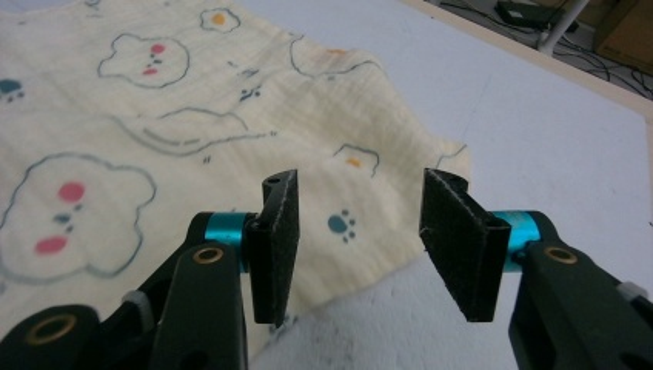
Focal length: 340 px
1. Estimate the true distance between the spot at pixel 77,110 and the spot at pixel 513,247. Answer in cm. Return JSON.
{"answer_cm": 21.3}
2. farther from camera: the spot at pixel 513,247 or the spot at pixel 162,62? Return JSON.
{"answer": "spot at pixel 162,62"}
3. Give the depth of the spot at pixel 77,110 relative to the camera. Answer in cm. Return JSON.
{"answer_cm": 18.0}
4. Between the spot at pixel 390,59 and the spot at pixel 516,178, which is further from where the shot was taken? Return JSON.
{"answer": "spot at pixel 390,59"}
